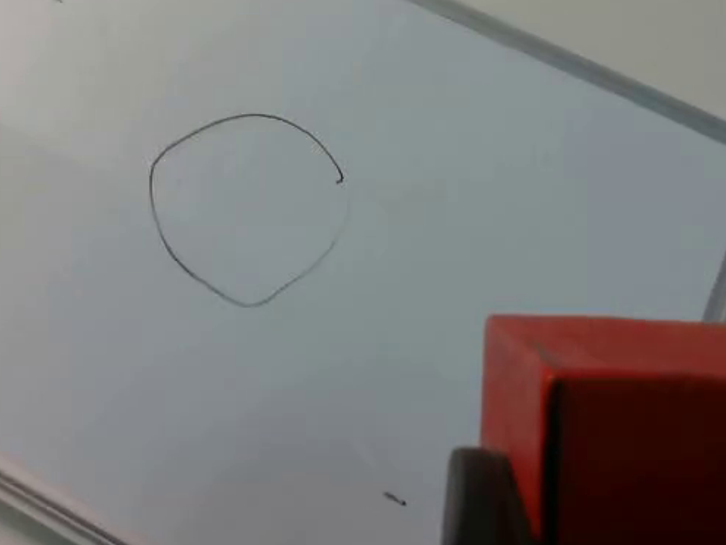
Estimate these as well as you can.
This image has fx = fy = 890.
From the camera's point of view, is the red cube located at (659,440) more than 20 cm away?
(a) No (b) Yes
(a)
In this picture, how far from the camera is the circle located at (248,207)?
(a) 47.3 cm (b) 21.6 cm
(a)
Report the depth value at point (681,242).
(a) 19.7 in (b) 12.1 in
(a)
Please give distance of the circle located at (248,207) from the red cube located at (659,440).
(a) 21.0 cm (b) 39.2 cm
(b)
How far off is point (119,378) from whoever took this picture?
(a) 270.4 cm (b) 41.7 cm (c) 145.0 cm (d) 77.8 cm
(b)
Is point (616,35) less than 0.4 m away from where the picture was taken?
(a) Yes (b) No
(b)
